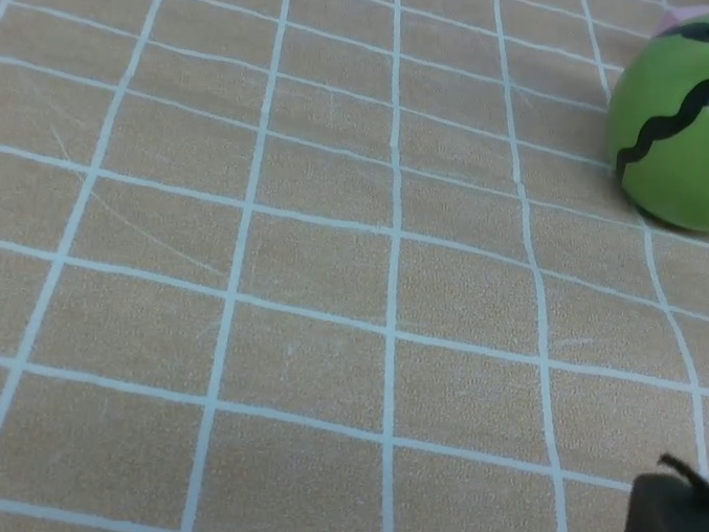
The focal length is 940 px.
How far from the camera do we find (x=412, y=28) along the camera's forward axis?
40.8 centimetres

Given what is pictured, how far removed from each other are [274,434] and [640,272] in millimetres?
158

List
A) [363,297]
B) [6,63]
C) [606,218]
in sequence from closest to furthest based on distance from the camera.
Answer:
[363,297], [6,63], [606,218]

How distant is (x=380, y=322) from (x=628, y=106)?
12.9 centimetres

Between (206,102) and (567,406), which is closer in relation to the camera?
(567,406)

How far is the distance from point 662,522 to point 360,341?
0.171 m

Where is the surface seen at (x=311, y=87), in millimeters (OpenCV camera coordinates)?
(-16, -66, 355)

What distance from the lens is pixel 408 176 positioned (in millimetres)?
333

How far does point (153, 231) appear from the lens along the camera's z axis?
278mm

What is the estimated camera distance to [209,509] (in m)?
0.219

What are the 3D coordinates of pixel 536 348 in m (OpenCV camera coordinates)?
(0.056, 0.025, 0.289)

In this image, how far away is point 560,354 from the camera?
11.45 inches

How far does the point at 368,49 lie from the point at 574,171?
0.096 meters

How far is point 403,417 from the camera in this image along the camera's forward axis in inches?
10.04

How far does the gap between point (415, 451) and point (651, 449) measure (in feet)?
0.243

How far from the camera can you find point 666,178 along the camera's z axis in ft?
1.090

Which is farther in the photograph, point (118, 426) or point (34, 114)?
point (34, 114)

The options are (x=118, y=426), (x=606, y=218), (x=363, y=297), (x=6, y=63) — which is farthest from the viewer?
(x=606, y=218)

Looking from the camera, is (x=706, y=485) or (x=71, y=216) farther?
(x=71, y=216)

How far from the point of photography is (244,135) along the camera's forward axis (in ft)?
1.058

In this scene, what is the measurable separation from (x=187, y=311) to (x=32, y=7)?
5.79 inches

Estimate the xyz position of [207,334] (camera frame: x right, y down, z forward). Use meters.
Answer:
(-0.040, 0.019, 0.256)

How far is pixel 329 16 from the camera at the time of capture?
39.6cm
